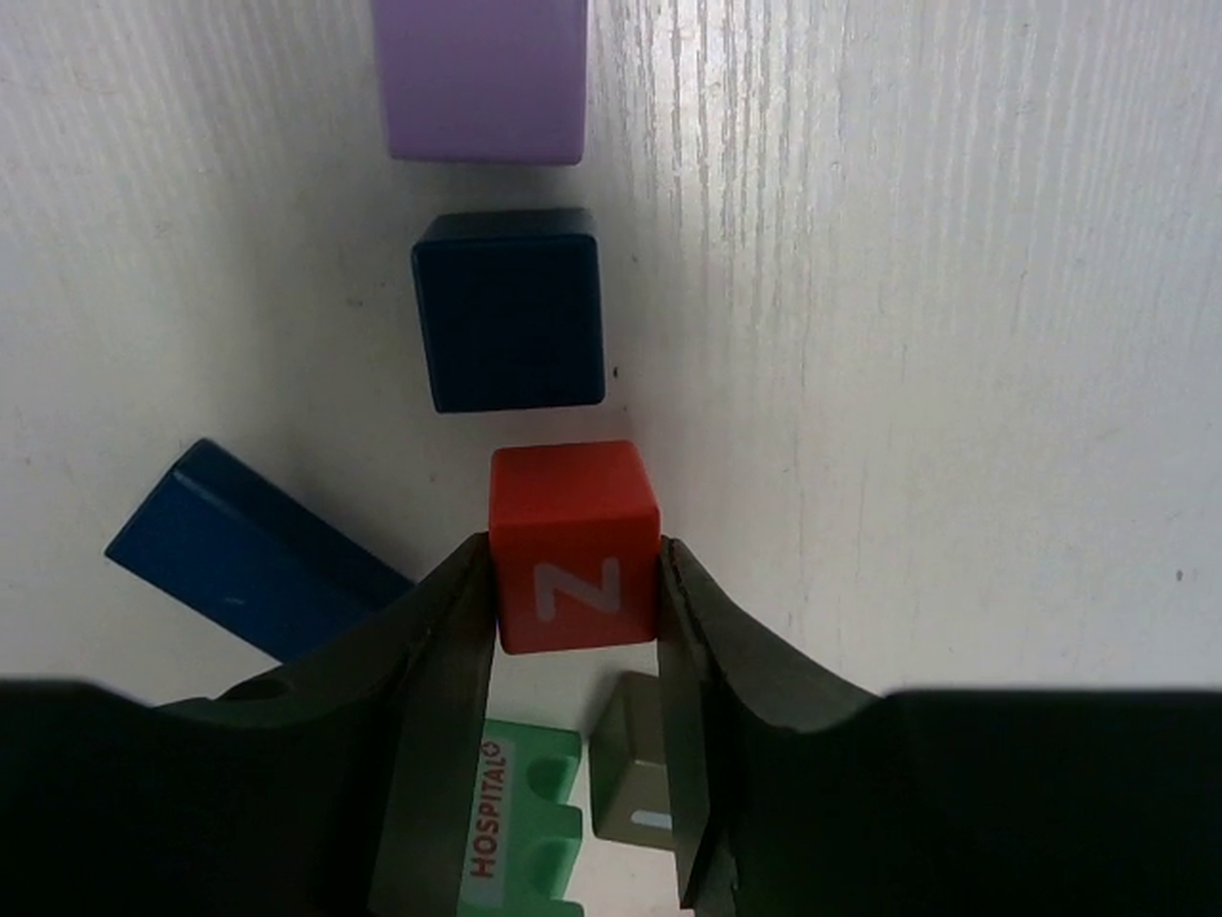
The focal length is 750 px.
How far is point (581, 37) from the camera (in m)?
0.105
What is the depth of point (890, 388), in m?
0.164
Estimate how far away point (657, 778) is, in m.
0.174
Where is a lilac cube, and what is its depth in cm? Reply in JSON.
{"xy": [482, 77], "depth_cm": 10.6}
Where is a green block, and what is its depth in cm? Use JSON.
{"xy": [526, 822], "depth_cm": 17.5}
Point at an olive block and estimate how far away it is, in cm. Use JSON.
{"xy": [640, 780], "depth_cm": 17.4}
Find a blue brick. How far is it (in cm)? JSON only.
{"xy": [249, 551], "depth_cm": 15.7}
